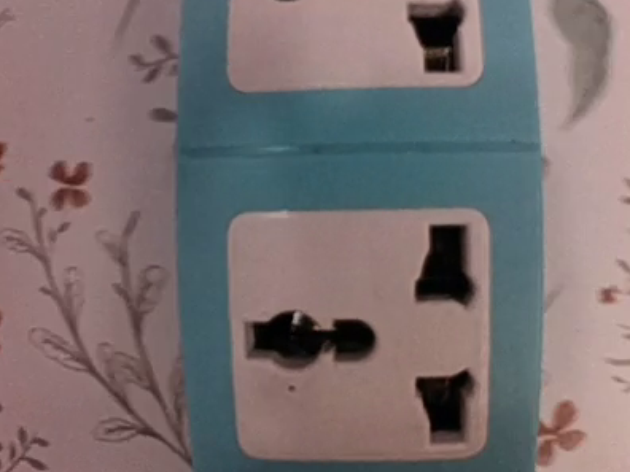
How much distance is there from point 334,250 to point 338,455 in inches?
1.08

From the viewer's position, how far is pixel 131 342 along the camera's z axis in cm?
11.2

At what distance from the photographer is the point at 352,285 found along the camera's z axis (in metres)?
0.067

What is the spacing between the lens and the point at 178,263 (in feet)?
0.229

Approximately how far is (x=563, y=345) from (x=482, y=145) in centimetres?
5.4

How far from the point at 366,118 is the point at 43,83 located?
0.085 m

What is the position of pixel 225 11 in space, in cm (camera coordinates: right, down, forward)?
(-1.3, -3.0, 6.8)

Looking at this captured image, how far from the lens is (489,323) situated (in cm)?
6.6

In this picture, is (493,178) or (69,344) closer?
(493,178)

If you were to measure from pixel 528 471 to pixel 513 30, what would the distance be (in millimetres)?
60

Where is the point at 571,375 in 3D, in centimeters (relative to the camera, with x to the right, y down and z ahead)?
(5.0, 2.8, 9.7)

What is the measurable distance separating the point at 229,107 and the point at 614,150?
73 mm

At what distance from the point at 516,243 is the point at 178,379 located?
77mm

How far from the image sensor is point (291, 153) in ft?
0.221

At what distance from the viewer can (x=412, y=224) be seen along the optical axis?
2.59 inches

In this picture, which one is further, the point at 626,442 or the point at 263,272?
the point at 626,442

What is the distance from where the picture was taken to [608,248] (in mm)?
94

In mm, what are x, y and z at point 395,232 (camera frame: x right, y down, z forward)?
(10, 0, 66)

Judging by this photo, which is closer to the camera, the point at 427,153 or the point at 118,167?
the point at 427,153

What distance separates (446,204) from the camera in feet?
0.214

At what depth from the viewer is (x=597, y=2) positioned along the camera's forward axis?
0.090 m
